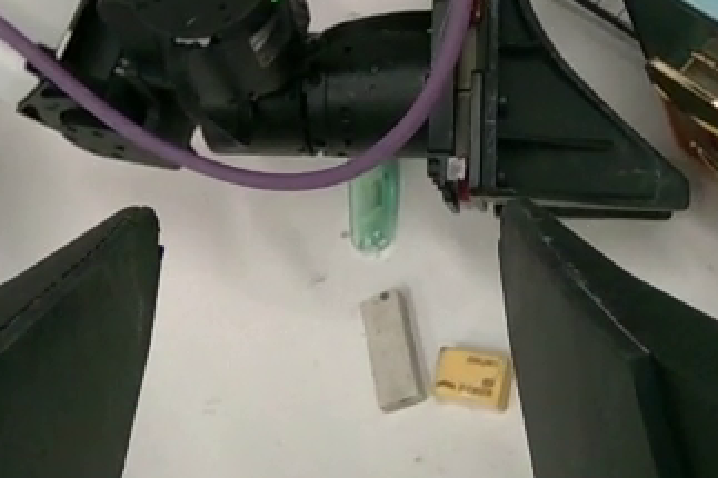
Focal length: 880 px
Which way should the camera pan to bring the small yellow block near (472, 379) to the middle of the frame: right or left?
Right.
If you stood in front of the camera, facing it, which way, left or right, would you turn your head to look straight at the small yellow block near (472, 379)?
Left.
